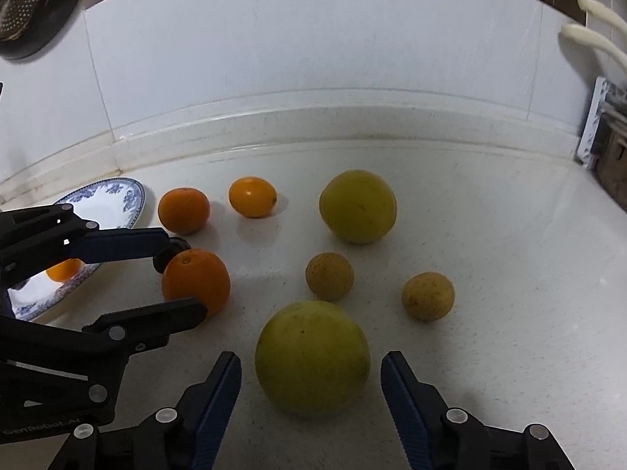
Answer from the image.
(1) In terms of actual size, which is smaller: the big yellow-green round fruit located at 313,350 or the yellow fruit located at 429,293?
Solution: the yellow fruit
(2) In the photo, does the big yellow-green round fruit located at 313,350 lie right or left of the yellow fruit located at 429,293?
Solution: left
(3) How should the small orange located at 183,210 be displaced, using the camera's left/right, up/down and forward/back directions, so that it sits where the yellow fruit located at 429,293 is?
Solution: right 14.9 centimeters; down 5.5 centimeters; back 5.8 centimeters
